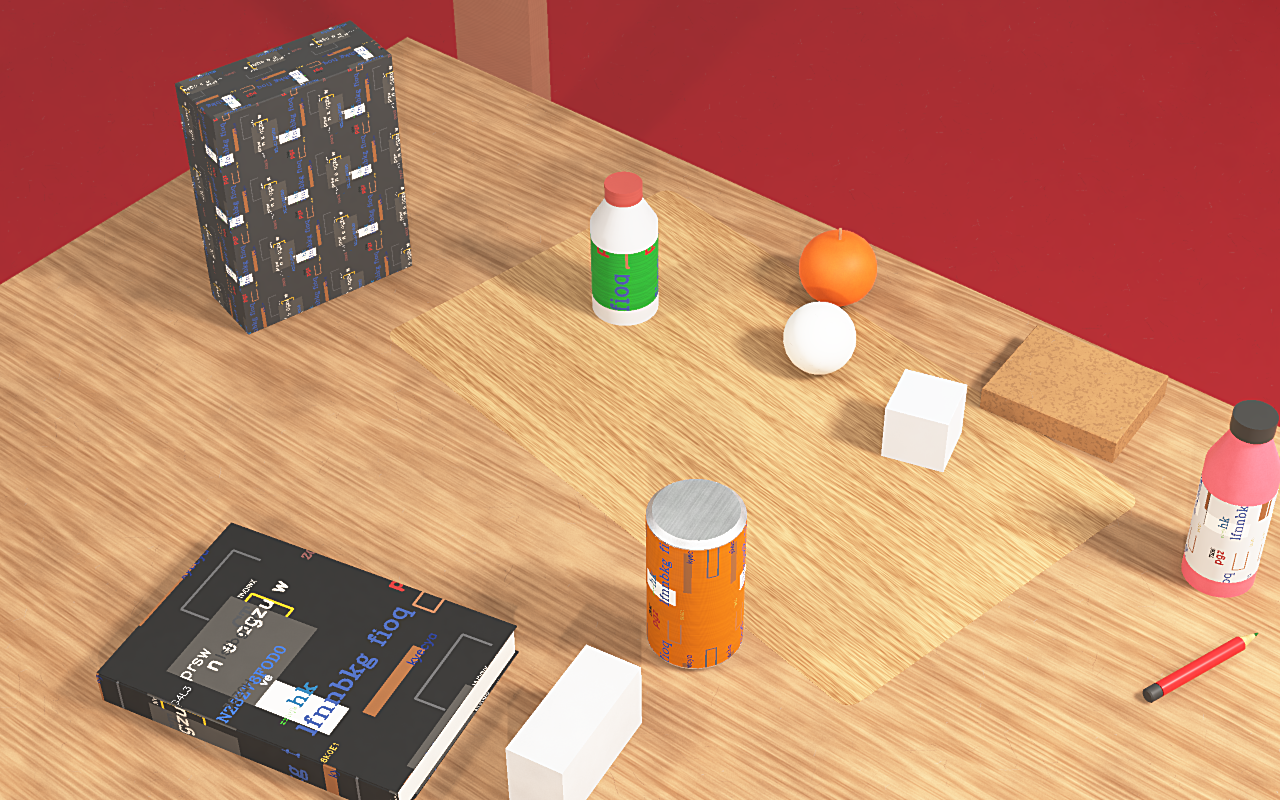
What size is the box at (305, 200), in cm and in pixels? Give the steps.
True size ≈ 21.5 cm
Edge pixels: (278, 46), (324, 302)
Size in the image = √((324 - 278)² + (302 - 46)²) = 260 px
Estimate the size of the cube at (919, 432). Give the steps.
True size ≈ 6.6 cm
Edge pixels: (912, 463), (934, 377)
Size in the image = √((934 - 912)² + (463 - 377)²) = 89 px
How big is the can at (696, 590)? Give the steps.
True size ≈ 13.2 cm
Edge pixels: (696, 479), (696, 668)
Size in the image = 668 - 479 = 189 px
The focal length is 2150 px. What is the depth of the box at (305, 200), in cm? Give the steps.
Distance from the camera = focal length × true size / size in the image = 2150 × 21.5 / 260 = 177.8 cm
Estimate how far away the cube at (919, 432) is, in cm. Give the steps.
Distance from the camera = focal length × true size / size in the image = 2150 × 6.6 / 89 = 159.4 cm
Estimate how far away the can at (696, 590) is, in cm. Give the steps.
Distance from the camera = focal length × true size / size in the image = 2150 × 13.2 / 189 = 150.2 cm
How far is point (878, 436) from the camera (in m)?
1.63
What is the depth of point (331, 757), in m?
1.36
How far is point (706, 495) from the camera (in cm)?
140.4
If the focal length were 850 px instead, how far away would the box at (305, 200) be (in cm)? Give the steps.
Distance from the camera = focal length × true size / size in the image = 850 × 21.5 / 260 = 70.3 cm
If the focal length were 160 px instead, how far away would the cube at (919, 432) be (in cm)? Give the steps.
Distance from the camera = focal length × true size / size in the image = 160 × 6.6 / 89 = 11.9 cm
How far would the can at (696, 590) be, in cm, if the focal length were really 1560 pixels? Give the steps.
Distance from the camera = focal length × true size / size in the image = 1560 × 13.2 / 189 = 109.0 cm
